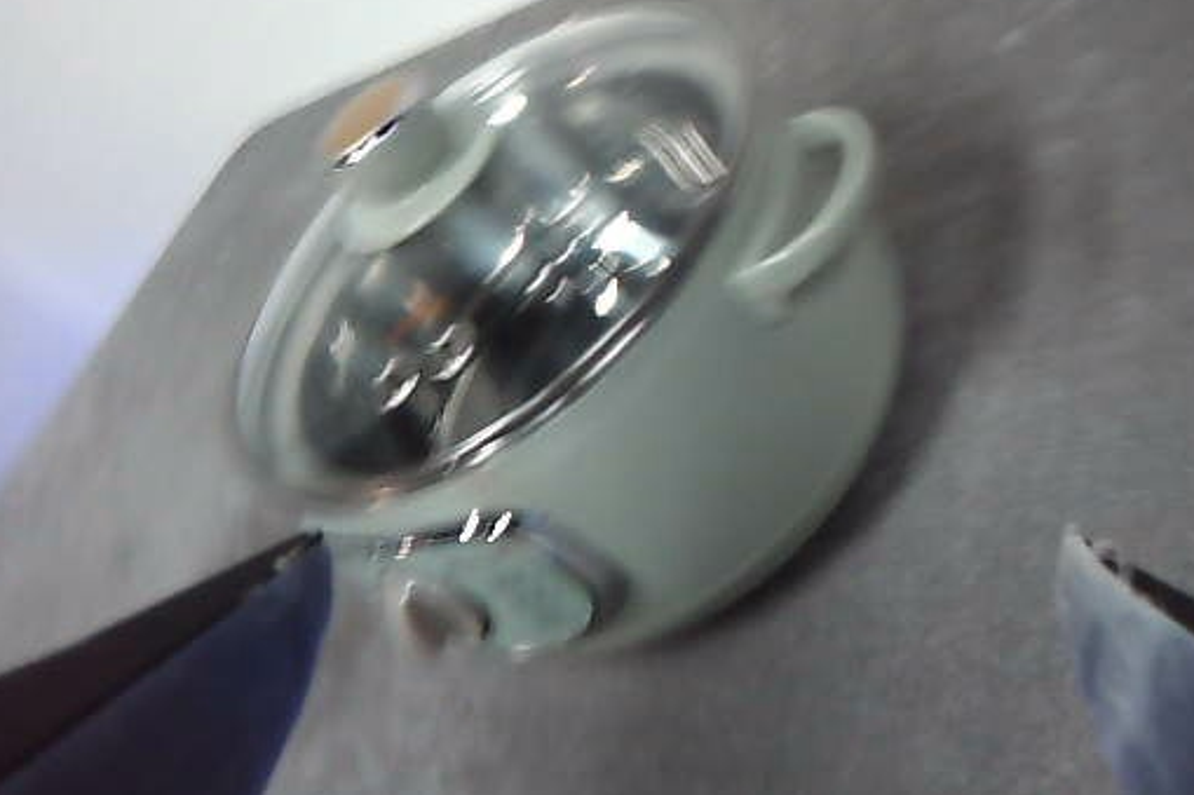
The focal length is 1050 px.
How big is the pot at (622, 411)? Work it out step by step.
Real size ≈ 24.6 cm
Opposite edges: (244, 441), (886, 246)
Apparent size = √((886 - 244)² + (441 - 246)²) = 671 px
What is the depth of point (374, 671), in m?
0.48
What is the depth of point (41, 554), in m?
0.75
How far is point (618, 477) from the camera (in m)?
0.32
